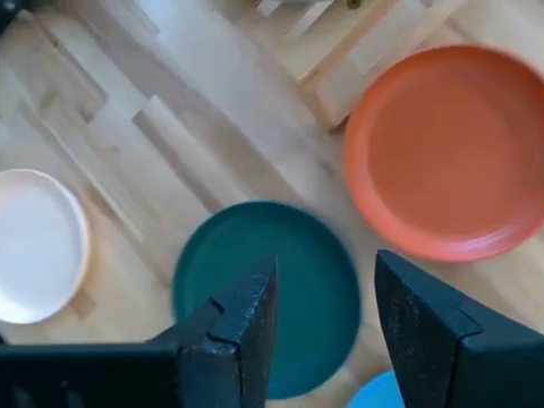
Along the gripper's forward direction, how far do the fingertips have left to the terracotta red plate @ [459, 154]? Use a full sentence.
In the gripper's forward direction, the gap from the tips to the terracotta red plate @ [459, 154] measures 249 mm.
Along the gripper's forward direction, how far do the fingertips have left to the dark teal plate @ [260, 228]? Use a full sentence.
In the gripper's forward direction, the gap from the tips to the dark teal plate @ [260, 228] measures 256 mm.
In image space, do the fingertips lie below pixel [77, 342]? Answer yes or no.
No.
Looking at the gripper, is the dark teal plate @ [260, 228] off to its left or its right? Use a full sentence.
The side of the gripper that the dark teal plate @ [260, 228] is on is the left.
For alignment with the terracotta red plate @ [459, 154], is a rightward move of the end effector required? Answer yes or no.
Yes.
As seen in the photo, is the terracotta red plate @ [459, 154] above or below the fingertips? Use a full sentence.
In the photo, the terracotta red plate @ [459, 154] is above the fingertips.
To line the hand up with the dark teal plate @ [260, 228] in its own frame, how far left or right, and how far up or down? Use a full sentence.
In the gripper's own frame, pointing the fingers straight at the dark teal plate @ [260, 228] calls for a shift of 46 mm left and 103 mm down.
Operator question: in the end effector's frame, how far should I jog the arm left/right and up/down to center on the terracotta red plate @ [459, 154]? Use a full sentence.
To center the terracotta red plate @ [459, 154] on the tool axis, the gripper moves 148 mm right and 23 mm down.
